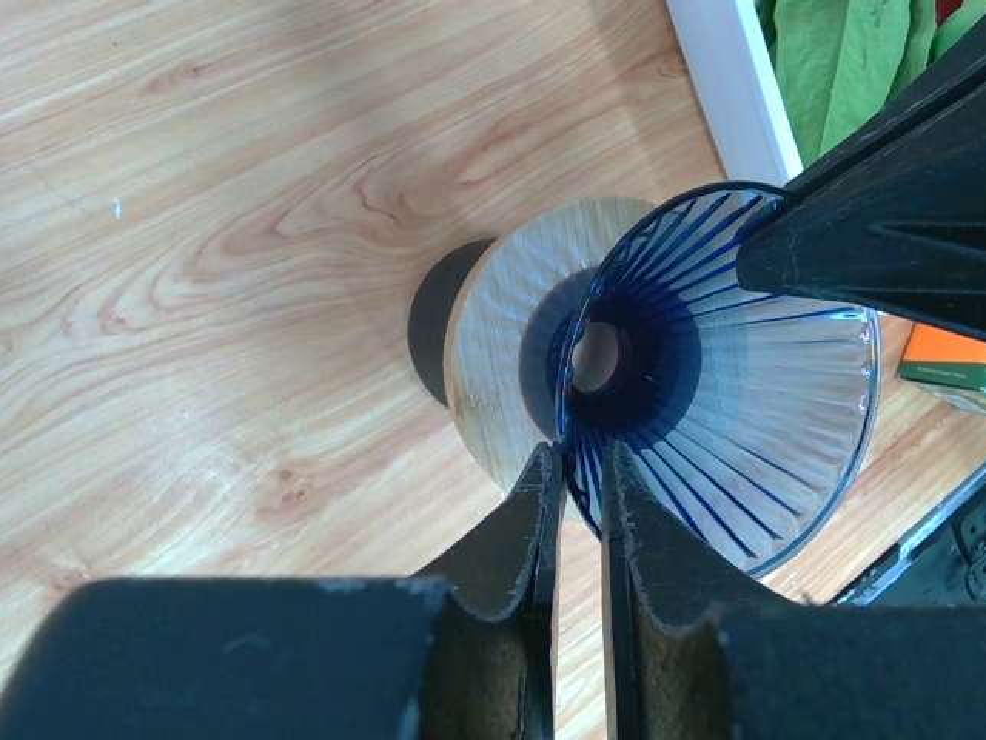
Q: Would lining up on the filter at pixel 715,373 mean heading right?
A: Yes.
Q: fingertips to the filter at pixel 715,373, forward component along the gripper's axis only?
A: Roughly 4.8 centimetres ahead of the tips.
